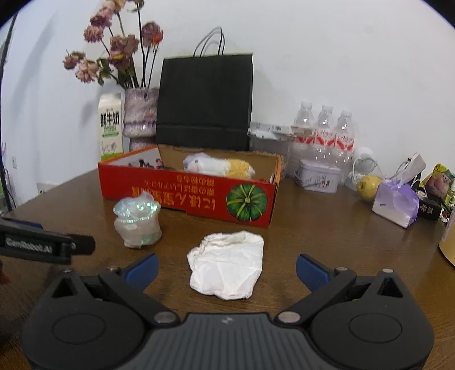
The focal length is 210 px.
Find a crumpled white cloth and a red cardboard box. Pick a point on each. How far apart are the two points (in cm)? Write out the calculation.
Crumpled white cloth: pixel (227, 263), depth ≈ 21.3 cm
Red cardboard box: pixel (188, 196), depth ≈ 32.0 cm
Gap in the image plane ≈ 9.6 cm
Depth gap = 32.0 - 21.3 = 10.7 cm
Distance = sqrt(gap in the image plane^2 + depth gap^2) = sqrt(9.6^2 + 10.7^2) = 14.4 cm
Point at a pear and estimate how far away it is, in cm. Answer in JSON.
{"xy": [368, 184], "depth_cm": 42.6}
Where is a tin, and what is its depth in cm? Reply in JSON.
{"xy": [318, 178], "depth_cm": 48.5}
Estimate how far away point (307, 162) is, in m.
0.503
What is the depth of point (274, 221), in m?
0.335
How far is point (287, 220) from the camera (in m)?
0.342
